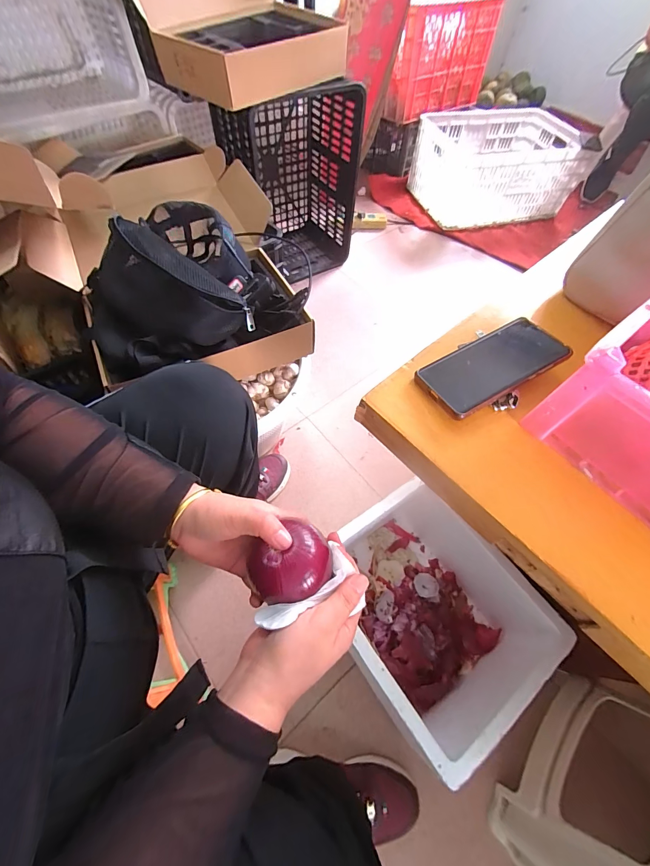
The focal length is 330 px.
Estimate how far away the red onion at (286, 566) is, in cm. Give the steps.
Edges: (289, 517), (289, 604)
True size parallel to the image plane ≈ 7.9 cm
Apparent size = 604 − 517 = 87 px
Distance = focal length × true size / apparent size = 330 × 7.9 / 87 = 30.0 cm
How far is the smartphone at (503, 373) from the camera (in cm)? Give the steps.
Edges: (433, 397), (551, 334)
True size parallel to the image plane ≈ 14.7 cm
Apparent size = √((551 − 433)² + (397 − 334)²) = 134 px
Distance = focal length × true size / apparent size = 330 × 14.7 / 134 = 36.2 cm
